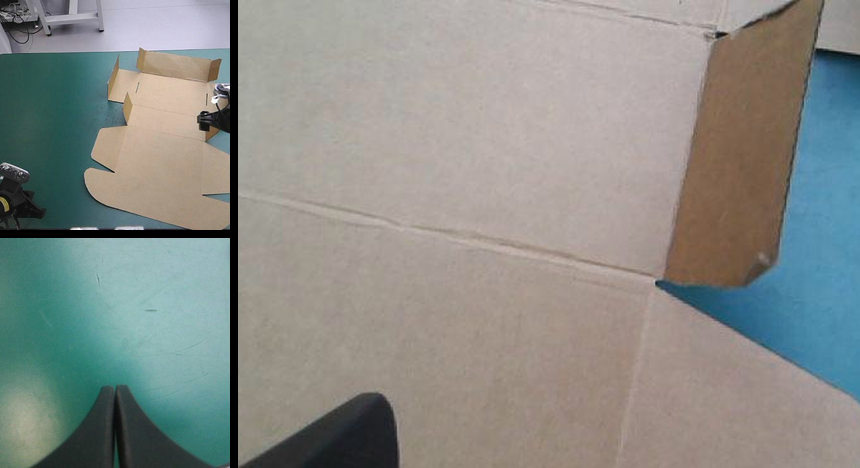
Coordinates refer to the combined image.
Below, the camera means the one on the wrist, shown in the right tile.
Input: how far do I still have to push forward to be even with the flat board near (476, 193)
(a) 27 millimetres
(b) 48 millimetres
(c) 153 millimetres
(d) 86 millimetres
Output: (c)
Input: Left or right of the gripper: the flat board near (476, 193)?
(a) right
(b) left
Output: (b)
